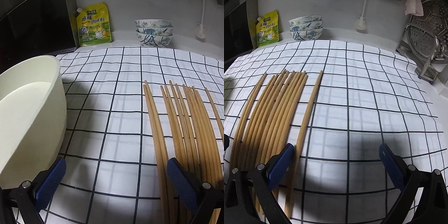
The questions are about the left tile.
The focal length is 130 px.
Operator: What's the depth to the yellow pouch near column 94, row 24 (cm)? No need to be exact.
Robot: approx. 40 cm
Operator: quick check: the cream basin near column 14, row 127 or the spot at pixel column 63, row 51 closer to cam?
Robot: the cream basin near column 14, row 127
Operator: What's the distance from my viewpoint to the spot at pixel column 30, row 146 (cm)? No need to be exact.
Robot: approx. 8 cm
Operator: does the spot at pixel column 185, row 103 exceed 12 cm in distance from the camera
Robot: yep
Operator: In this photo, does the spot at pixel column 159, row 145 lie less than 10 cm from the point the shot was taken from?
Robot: nope
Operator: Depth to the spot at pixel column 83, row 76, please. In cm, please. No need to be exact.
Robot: approx. 27 cm
